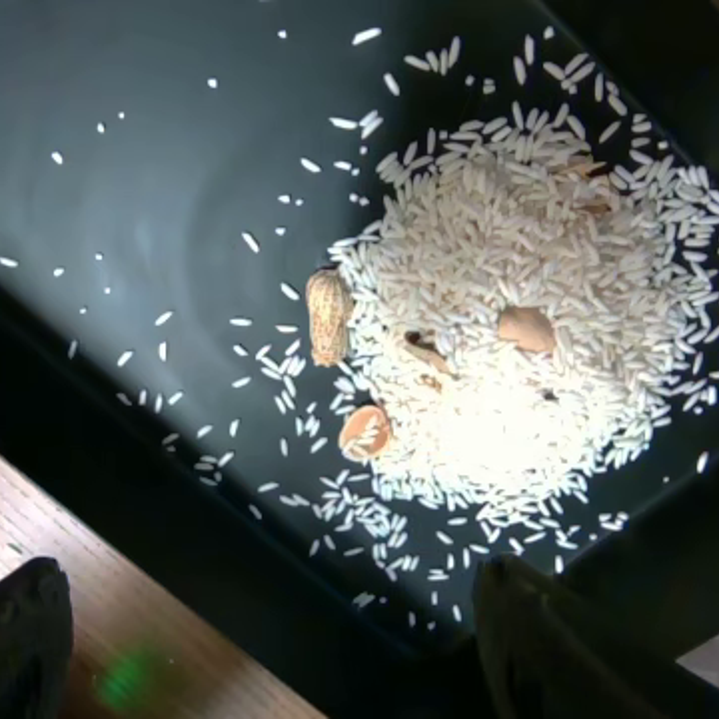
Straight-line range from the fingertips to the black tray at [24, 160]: 14.8 cm.
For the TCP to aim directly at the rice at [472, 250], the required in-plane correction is 5.5 cm right and 2.2 cm up.
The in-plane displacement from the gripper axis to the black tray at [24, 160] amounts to 7.0 cm left and 4.2 cm up.
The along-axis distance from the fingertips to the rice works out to 9.8 cm.
